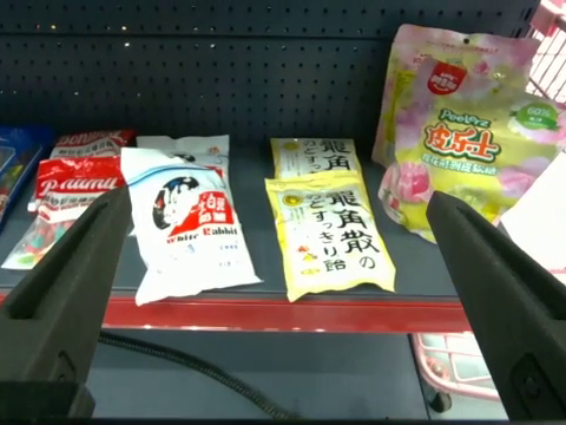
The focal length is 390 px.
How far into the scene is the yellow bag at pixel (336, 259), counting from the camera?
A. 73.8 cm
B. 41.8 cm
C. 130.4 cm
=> B. 41.8 cm
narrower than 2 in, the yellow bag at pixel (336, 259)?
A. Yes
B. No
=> B. No
